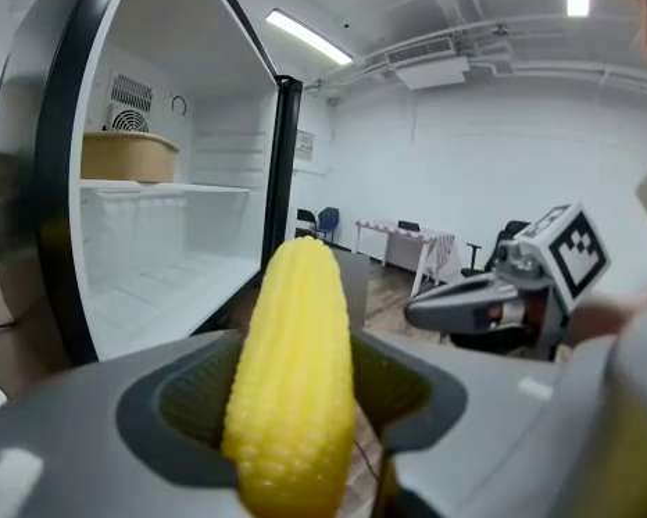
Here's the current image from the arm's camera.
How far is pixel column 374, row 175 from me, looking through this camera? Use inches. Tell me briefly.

Roughly 141 in.

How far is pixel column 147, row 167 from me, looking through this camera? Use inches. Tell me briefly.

Roughly 6 in.

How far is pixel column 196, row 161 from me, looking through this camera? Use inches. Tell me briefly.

Roughly 16 in.

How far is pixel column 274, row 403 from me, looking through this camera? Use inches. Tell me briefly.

Roughly 3 in.

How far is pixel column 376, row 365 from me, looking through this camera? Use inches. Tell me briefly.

Roughly 4 in.

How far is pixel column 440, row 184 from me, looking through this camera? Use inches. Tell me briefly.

Roughly 115 in.

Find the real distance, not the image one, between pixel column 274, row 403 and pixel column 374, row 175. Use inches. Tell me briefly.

About 156 in apart.

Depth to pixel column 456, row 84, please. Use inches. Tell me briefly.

Around 94 in.

